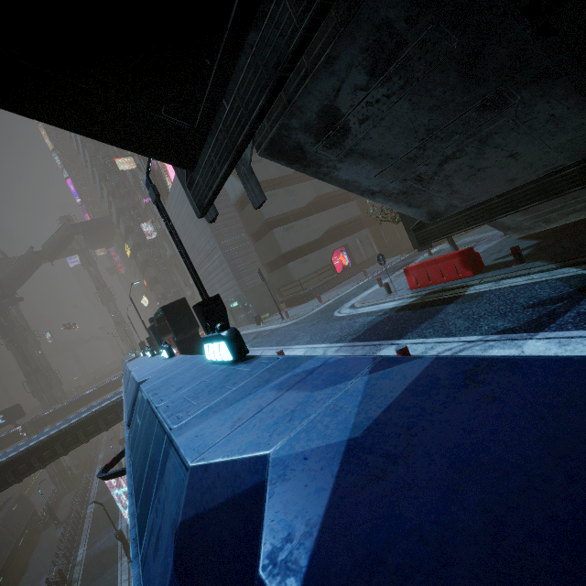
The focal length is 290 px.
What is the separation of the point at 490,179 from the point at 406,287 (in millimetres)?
6132

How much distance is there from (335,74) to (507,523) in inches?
217

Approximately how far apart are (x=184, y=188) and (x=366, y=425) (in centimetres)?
631

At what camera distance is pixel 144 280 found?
53.5 m

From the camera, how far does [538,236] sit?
10.7 metres

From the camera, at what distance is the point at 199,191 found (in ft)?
19.1

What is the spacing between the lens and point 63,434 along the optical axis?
66.4 feet

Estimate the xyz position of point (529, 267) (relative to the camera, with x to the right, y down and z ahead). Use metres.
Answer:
(6.51, -0.69, 8.05)

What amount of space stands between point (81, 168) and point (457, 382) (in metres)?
91.3

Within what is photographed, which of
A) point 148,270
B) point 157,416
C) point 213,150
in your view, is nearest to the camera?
point 157,416

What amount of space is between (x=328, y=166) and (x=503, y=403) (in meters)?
6.54

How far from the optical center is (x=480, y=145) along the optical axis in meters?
5.88

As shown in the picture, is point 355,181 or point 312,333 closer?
point 355,181

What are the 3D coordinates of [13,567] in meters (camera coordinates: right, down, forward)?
(-26.87, 26.34, 28.14)

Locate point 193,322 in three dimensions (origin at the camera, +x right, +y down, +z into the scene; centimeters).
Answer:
(-439, 131, 1295)

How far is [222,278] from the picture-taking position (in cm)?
2784

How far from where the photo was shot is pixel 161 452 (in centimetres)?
241

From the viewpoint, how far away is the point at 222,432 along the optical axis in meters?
1.85

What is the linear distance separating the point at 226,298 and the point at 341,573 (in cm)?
2905

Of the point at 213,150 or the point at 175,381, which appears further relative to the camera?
the point at 213,150

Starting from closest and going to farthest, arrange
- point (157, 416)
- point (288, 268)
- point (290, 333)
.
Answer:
point (157, 416)
point (290, 333)
point (288, 268)

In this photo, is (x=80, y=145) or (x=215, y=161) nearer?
(x=215, y=161)

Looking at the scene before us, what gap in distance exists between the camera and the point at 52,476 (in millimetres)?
41875
